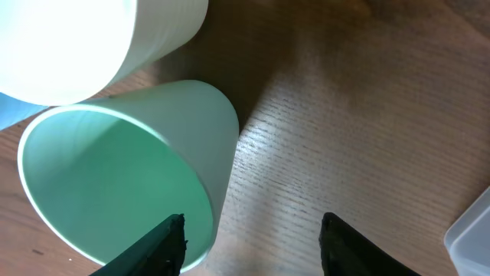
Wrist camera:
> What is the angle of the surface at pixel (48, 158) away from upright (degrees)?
7°
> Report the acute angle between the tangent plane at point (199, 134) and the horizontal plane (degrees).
83°
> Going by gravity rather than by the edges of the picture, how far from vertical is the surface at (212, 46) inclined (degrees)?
90°
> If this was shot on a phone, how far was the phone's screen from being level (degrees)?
27°
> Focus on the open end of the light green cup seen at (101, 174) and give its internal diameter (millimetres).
71 mm
